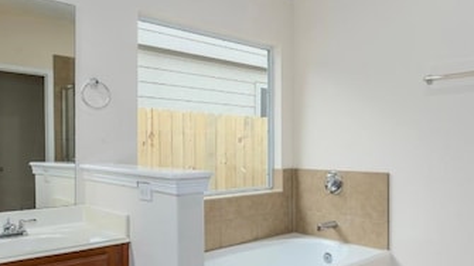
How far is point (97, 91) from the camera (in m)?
2.559
